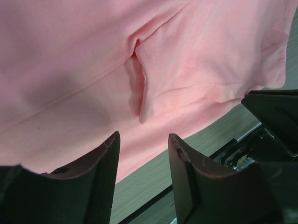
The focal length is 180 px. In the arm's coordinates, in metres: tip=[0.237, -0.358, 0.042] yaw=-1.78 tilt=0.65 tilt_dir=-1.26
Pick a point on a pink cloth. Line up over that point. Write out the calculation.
Pink cloth: pixel (93, 56)
Spot straight below the gripper: (129, 120)
Error right in the image ~ -0.024 m
Error up in the image ~ 0.062 m
Image right, in the arm's axes = (cos(yaw), sin(yaw)) = (cos(-1.78), sin(-1.78)) = (-0.208, -0.978)
Image up, in the arm's axes = (-sin(yaw), cos(yaw)) = (0.978, -0.208)
Move = error right * image right + error up * image up = -0.024 * (-0.208, -0.978) + 0.062 * (0.978, -0.208) = (0.066, 0.011) m
New position = tip + move = (0.237, -0.358) + (0.066, 0.011) = (0.303, -0.347) m
Length of the move = sqrt(0.066**2 + 0.011**2) = 0.067 m
Lined up before the move (within 0.02 m)? 0.067 >= 0.02, so no
